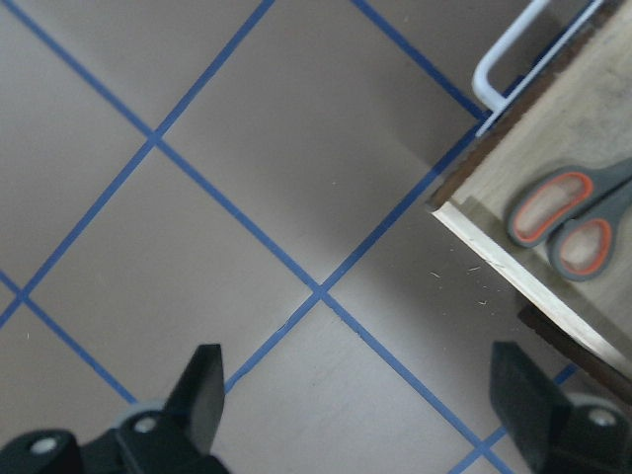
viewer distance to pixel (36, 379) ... 49.7 cm
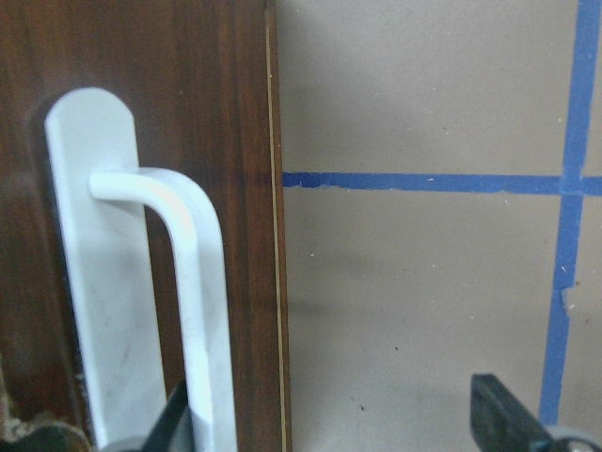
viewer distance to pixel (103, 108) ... 11.8 cm
